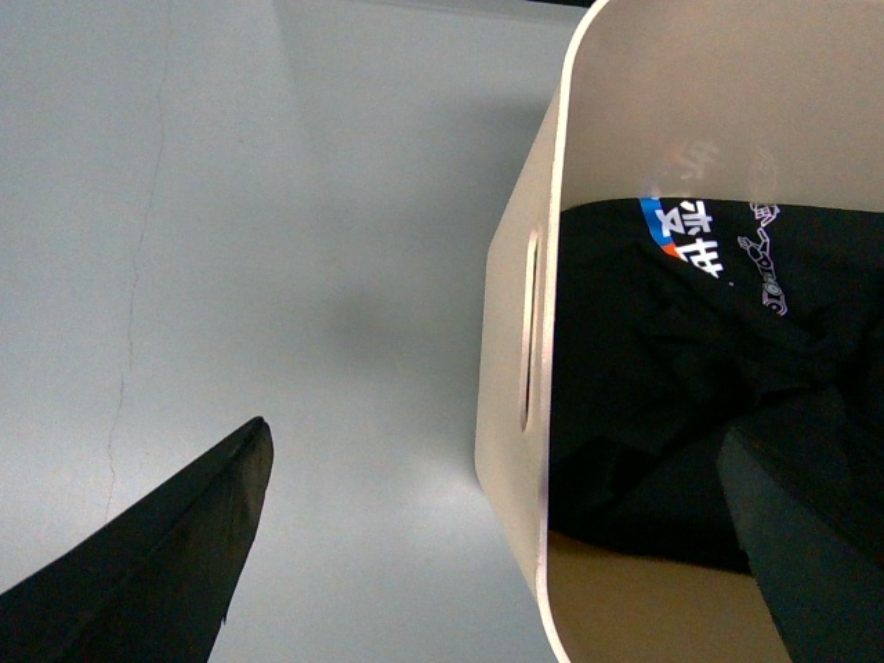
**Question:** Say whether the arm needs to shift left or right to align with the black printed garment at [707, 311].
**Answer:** It's right for the black printed garment.

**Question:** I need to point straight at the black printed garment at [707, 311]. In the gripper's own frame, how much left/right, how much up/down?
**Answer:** Shift 6.3 inches right and 3.6 inches down.

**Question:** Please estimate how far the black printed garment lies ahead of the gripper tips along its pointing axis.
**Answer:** 9.2 inches or so.

